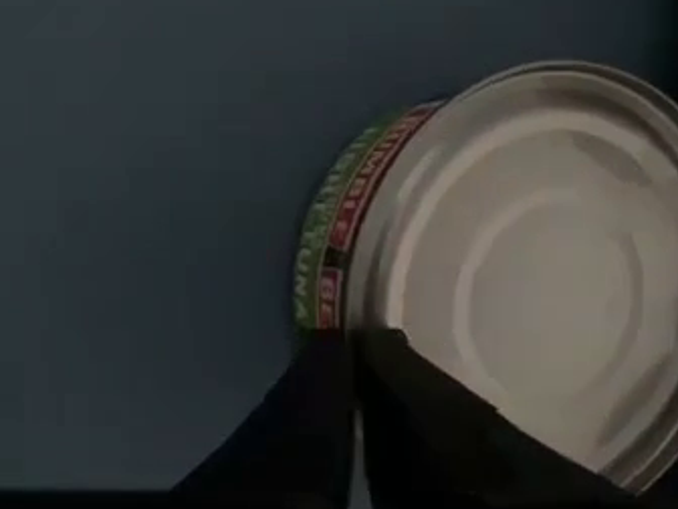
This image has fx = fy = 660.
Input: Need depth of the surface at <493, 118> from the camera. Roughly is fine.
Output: Roughly 4 in.
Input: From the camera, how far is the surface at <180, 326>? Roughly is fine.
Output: The camera is 5 in from the surface at <180, 326>.
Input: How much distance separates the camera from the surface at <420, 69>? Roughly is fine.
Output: Estimated at 5 in.
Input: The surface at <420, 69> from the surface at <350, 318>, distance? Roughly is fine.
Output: I get 2 in.
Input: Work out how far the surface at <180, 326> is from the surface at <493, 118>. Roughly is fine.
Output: Just about 3 in.
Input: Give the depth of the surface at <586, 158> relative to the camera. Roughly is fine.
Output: The surface at <586, 158> sits about 5 in away.
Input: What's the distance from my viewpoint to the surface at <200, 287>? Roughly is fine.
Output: Its depth is about 5 in.
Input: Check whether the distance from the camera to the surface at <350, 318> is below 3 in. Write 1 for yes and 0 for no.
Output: 0
